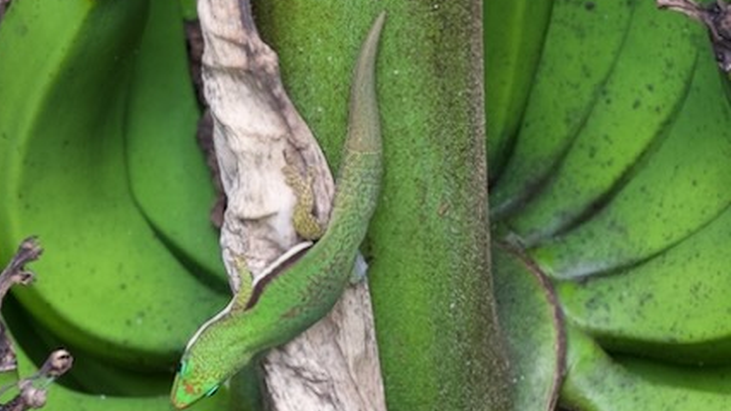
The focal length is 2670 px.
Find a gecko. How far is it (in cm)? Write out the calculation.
Location: (298, 266)
Endpoints: (185, 406), (384, 12)
Size in the image = √((384 - 185)² + (406 - 12)²) = 441 px
Real size ≈ 11.8 cm
Depth = focal length × real size / size in the image = 2670 × 11.8 / 441 = 71.4 cm
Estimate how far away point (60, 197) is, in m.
0.804
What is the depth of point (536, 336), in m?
0.774
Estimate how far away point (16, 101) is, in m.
0.793
